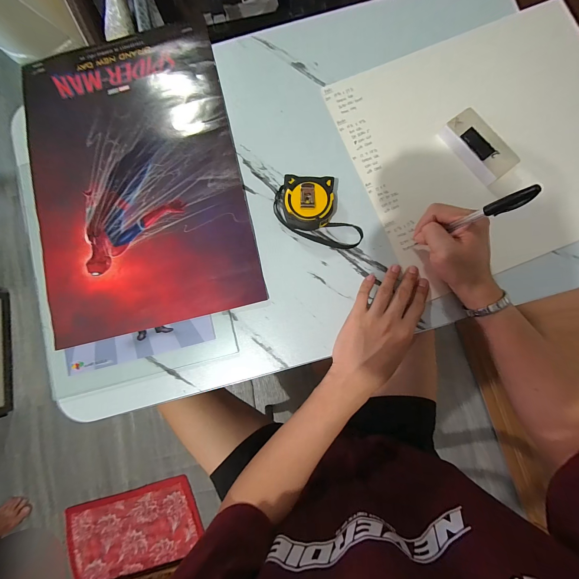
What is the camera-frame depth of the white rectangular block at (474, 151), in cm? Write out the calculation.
Opposite edges: (452, 118), (505, 174)
Real size parallel to the image plane: about 10.6 cm
Apparent size = sqrt((505 - 452)^2 + (174 - 118)^2) = 77 px
Focal length: about 260 px
Distance = focal length * real size / apparent size = 260 * 10.6 / 77 = 35.8 cm
